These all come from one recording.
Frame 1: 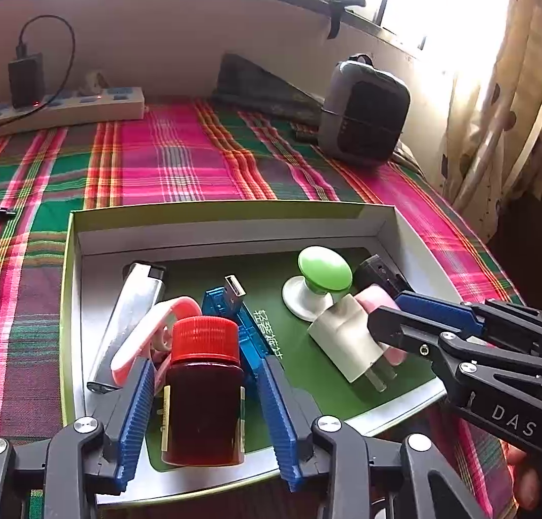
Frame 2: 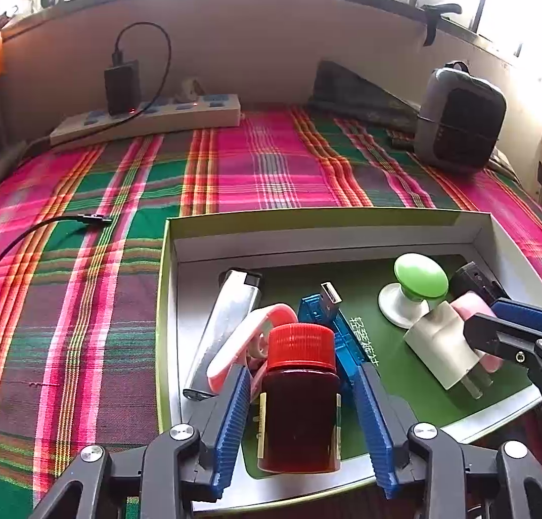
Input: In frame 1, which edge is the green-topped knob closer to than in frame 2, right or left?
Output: Left
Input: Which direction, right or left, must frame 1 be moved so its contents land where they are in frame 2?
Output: Right
